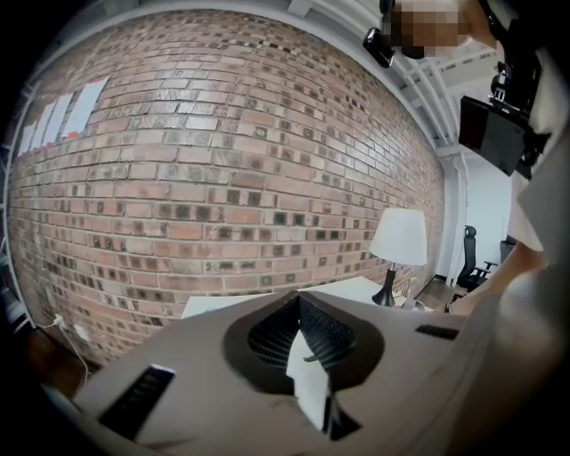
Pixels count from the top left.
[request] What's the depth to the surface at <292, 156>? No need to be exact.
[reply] 47 cm
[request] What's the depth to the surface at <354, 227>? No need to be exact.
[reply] 63 cm
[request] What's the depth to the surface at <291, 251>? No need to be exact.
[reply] 51 cm
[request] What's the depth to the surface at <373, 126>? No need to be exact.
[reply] 64 cm
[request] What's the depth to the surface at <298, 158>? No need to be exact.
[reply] 48 cm
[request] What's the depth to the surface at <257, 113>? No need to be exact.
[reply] 40 cm
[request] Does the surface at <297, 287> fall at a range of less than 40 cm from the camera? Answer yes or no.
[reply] no
